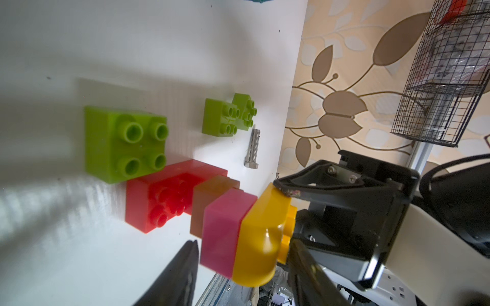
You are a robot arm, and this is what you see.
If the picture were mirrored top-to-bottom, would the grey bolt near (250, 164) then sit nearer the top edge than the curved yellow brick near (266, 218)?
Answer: no
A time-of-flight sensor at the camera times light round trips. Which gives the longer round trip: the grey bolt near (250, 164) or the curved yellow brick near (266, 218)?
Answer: the grey bolt
